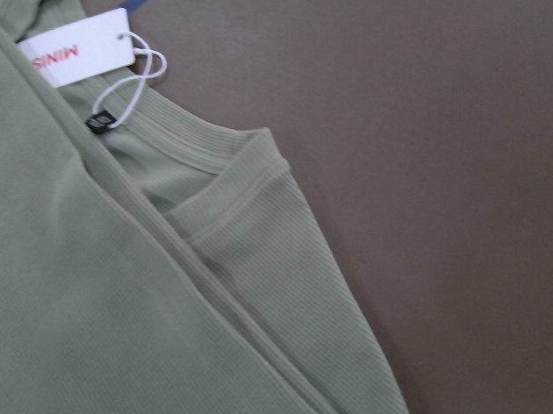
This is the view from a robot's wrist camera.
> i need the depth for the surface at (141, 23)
Approximately 239 millimetres.
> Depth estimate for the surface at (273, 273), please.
Approximately 196 millimetres.
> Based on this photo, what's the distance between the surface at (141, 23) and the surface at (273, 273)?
Approximately 167 millimetres.
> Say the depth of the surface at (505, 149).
Approximately 197 millimetres.
